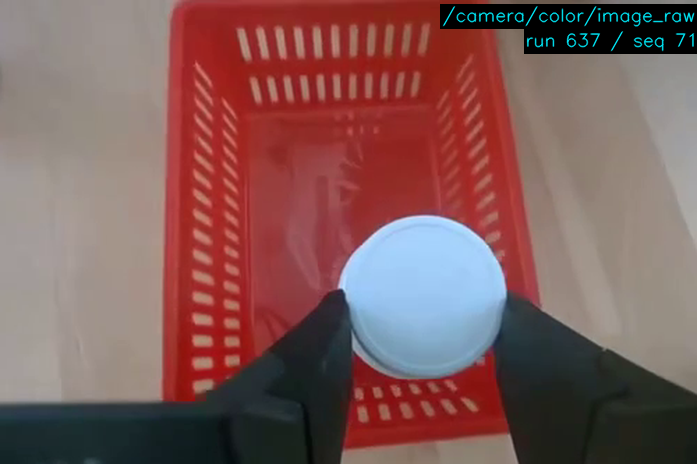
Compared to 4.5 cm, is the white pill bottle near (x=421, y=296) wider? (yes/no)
No
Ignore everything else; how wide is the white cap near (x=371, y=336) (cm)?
~3.3 cm
